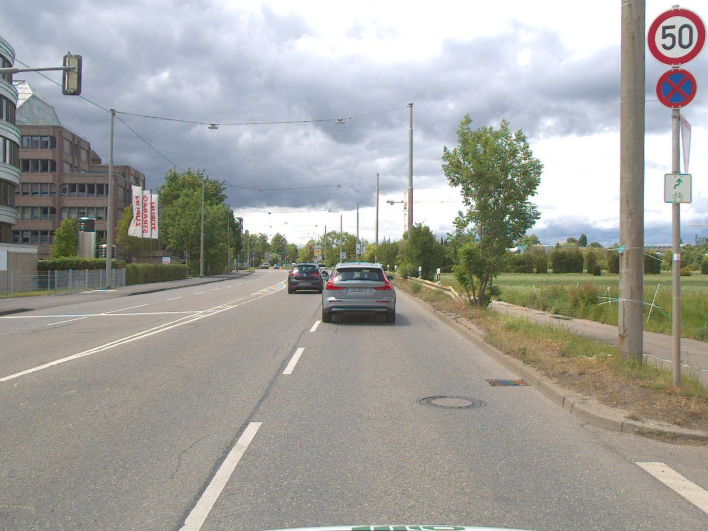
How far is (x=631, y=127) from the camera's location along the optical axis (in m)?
8.96

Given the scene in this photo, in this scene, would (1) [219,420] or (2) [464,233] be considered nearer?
(1) [219,420]

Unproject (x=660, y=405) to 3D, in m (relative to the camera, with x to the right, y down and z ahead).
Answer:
(3.04, 1.32, 7.02)

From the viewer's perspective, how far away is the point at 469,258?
1920 centimetres

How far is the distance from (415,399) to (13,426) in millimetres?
4119

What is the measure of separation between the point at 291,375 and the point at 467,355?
3577mm

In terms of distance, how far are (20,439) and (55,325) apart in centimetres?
1395

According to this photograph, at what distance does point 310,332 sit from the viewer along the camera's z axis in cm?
1566

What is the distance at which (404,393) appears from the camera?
28.1ft

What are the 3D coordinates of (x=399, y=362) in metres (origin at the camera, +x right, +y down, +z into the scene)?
(0.72, 1.45, 11.25)

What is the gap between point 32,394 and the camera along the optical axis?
848cm

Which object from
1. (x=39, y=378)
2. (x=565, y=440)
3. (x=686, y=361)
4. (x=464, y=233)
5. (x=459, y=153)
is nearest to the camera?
(x=565, y=440)

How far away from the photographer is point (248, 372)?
10.0m

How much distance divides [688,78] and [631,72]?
162cm

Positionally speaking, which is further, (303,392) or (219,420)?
(303,392)

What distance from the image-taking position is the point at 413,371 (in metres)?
10.3

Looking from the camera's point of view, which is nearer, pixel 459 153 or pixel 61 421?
pixel 61 421

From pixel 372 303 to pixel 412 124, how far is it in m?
28.1

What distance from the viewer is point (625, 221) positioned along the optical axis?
29.5 feet

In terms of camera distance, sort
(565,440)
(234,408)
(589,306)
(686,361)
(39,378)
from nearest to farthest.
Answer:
(565,440) < (234,408) < (39,378) < (686,361) < (589,306)

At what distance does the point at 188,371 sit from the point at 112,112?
35865mm

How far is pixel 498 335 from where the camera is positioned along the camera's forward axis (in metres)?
13.0

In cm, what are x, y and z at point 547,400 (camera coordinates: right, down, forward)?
(223, 148, 817)
